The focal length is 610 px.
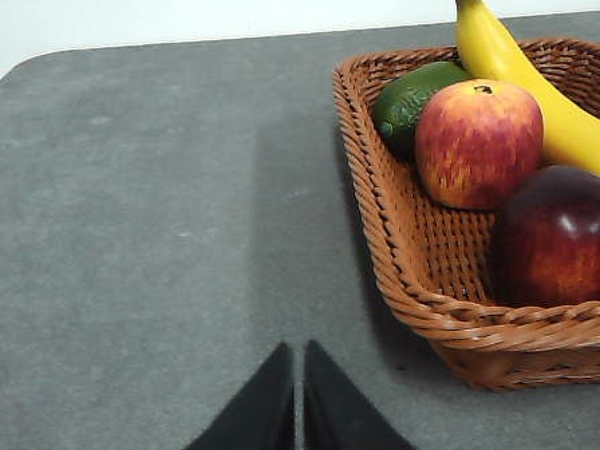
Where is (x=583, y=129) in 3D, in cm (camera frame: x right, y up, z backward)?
(16.2, 5.5, -34.8)

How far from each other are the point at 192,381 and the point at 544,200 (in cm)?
17.4

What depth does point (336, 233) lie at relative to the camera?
0.36m

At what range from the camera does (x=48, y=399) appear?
27.0 centimetres

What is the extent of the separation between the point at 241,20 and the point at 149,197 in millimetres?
345

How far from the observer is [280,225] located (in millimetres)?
374

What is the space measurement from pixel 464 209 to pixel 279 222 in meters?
0.11

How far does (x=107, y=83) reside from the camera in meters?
0.60

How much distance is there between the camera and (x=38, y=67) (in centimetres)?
66.1

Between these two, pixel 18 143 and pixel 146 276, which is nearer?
pixel 146 276

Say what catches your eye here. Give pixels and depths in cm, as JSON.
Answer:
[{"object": "yellow banana", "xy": [559, 113], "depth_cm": 36.4}, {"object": "brown wicker basket", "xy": [452, 322], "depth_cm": 21.1}, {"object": "dark maroon plum", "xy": [564, 236], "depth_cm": 25.2}, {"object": "green fruit", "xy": [417, 98], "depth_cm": 38.0}, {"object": "red-orange peach-like fruit", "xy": [480, 143], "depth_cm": 31.9}]

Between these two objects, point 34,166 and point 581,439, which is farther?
point 34,166

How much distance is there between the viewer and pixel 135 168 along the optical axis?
1.463 feet

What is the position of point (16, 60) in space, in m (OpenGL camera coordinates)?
(-0.323, 0.188, -0.694)

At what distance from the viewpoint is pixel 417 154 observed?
35.5cm

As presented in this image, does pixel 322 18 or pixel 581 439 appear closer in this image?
pixel 581 439

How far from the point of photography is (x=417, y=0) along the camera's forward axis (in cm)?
67.9

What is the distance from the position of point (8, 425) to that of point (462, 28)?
0.35 m
